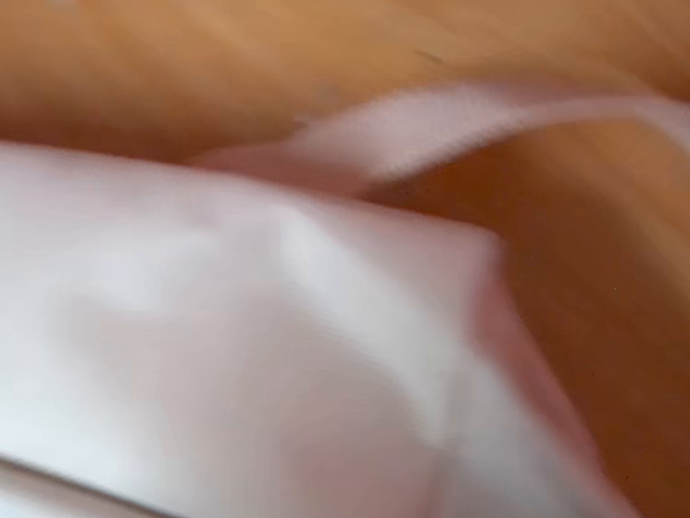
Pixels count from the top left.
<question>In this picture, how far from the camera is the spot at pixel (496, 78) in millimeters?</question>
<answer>Around 154 mm.</answer>
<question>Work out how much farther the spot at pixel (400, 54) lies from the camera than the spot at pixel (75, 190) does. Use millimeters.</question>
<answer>Around 51 mm.</answer>
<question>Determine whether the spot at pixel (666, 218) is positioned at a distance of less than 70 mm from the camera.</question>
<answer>Nope.</answer>
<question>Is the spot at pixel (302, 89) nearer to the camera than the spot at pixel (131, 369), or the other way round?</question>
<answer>The spot at pixel (131, 369).</answer>
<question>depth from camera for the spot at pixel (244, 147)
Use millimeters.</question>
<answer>Around 153 mm.</answer>
